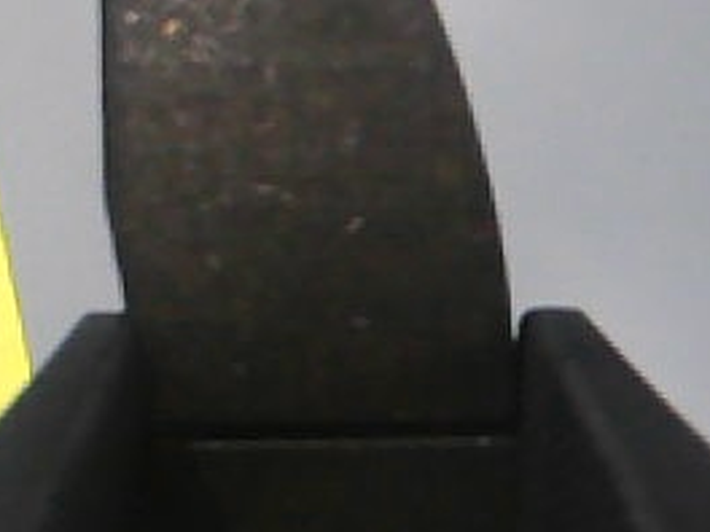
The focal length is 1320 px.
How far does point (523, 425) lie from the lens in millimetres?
121

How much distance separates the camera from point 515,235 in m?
1.46

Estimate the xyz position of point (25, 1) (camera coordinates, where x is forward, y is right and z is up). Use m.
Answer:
(1.509, -0.384, 0.305)

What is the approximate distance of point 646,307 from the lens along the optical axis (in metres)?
1.44

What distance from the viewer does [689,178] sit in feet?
5.13

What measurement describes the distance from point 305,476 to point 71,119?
1343 millimetres

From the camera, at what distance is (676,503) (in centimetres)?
9.3

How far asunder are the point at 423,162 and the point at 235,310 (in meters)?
0.02

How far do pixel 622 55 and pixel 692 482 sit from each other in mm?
1633

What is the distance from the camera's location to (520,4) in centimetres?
168.9

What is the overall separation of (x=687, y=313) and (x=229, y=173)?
1379mm

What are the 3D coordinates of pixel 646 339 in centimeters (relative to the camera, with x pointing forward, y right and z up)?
(141.2, 30.2, -7.5)

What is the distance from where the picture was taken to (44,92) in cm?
143.4

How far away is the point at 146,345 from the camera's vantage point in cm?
11.8

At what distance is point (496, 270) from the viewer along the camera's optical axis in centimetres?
12.1

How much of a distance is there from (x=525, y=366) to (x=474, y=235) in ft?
0.04

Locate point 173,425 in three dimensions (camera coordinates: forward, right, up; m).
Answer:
(0.120, -0.016, -0.014)

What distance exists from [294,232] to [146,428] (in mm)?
21
